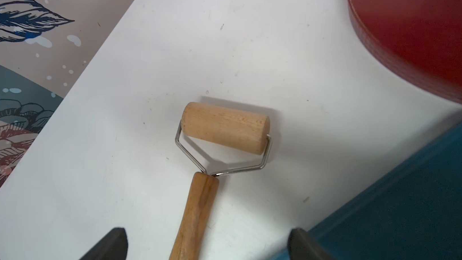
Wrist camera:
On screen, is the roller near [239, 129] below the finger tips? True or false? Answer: False.
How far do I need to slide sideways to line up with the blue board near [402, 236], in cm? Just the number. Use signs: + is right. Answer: 15.5
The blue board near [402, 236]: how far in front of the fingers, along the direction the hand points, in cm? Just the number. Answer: 3.9
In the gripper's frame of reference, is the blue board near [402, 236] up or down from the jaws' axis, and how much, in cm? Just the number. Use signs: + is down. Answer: 5.2
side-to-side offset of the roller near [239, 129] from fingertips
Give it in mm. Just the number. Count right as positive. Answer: 31
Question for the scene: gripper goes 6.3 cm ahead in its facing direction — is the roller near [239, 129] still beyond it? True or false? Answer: True.
